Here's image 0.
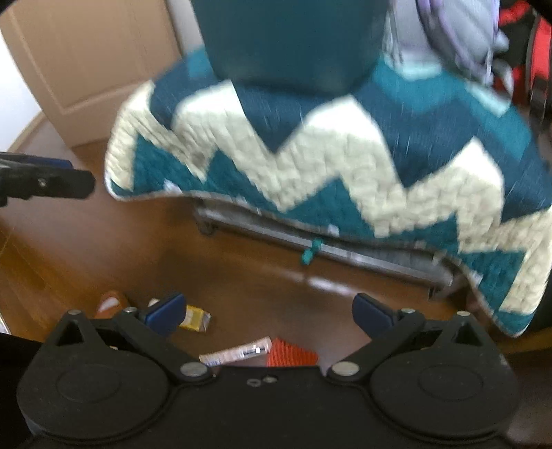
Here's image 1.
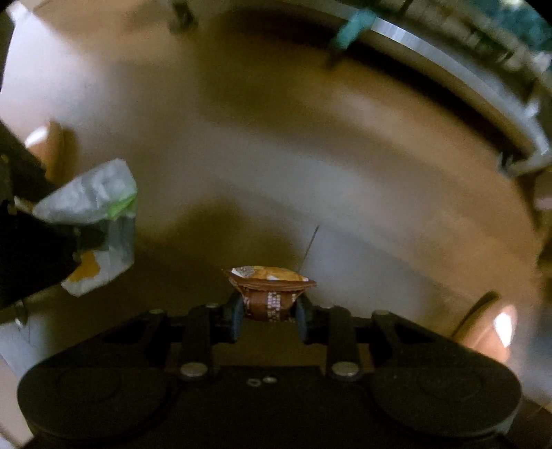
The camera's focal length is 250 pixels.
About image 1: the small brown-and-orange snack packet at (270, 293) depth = 13.4 cm
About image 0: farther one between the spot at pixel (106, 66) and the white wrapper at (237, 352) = The spot at pixel (106, 66)
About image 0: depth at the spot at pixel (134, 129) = 30.9 cm
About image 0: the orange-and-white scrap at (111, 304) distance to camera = 50.7 cm
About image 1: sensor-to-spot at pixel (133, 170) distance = 30.9 cm
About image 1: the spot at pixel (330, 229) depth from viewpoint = 30.0 cm
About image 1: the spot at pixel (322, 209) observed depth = 29.9 cm
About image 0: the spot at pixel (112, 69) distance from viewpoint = 62.2 cm
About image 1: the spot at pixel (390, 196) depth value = 29.4 cm
